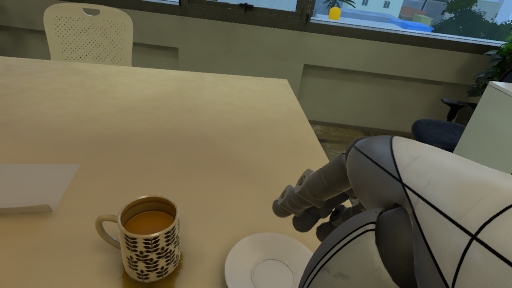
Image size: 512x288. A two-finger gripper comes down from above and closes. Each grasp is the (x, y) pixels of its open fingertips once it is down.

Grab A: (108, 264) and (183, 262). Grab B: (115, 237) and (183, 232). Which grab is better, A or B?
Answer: B

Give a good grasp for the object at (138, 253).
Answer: [[117, 249], [183, 237]]

